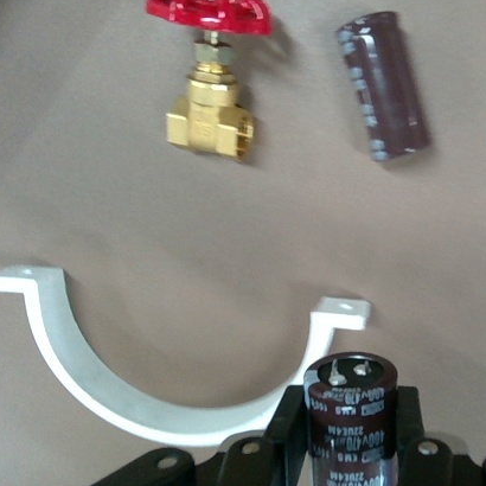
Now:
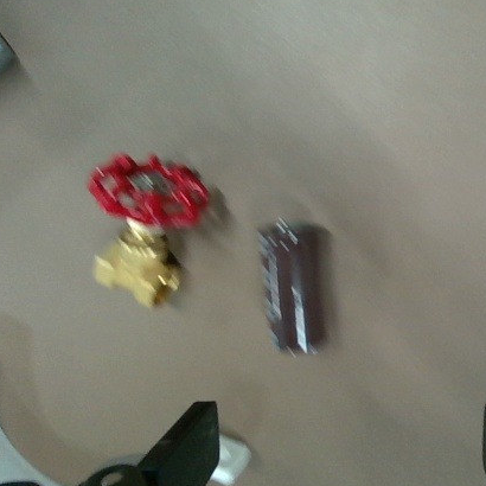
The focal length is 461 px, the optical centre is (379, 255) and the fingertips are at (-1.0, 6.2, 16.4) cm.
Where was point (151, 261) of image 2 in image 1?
[225, 98]
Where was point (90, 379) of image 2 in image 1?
[181, 271]
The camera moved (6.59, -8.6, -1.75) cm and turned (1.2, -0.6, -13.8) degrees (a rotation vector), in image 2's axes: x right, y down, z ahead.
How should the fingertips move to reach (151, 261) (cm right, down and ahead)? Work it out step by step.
Same point in image 1: (225, 98)
Lens distortion: small
Corrected for the turn = (225, 98) rotated by (-1.2, 0.6, 13.8) degrees = (272, 78)
Shift in y = 78 - 261 = -183 px
Pixels from centre = 78 - 255 = -177 px
Depth = (focal length * move down - pixels from centre * move ahead) / shift = (461 * (-8.6) - (-177) * (-1.75)) / (-183) = (-3964.6 - 309.75) / (-183) = -4274.35 / (-183) = 23.4 cm
Right of the camera = (x - centre x) * depth / focal length = (151 - 379) * 23.4 / 461 = -11.6 cm
Down from the camera = (y - centre y) * depth / focal length = (261 - 255) * 23.4 / 461 = 0.3 cm
Offset = (right, down, depth) - fingertips = (-11.6, 0.3, 23.4) - (-1.0, 6.2, 16.4) = (-10.6, -5.9, 7.0) cm
Between the fingers? no
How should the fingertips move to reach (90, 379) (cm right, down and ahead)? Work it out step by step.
Same point in image 1: (181, 271)
Lens distortion: small
Corrected for the turn = (181, 271) rotated by (-1.2, 0.6, 13.8) degrees = (187, 234)
Shift in y = 234 - 379 = -145 px
Pixels from centre = 234 - 255 = -21 px
Depth = (focal length * move down - pixels from centre * move ahead) / shift = (461 * (-8.6) - (-21) * (-1.75)) / (-145) = (-3964.6 - 36.75) / (-145) = -4001.35 / (-145) = 27.6 cm
Right of the camera ≈ -17.5 cm
Down from the camera ≈ 7.6 cm
Offset = (right, down, depth) - fingertips = (-17.5, 7.6, 27.6) - (-1.0, 6.2, 16.4) = (-16.5, 1.4, 11.2) cm
Between the fingers? no
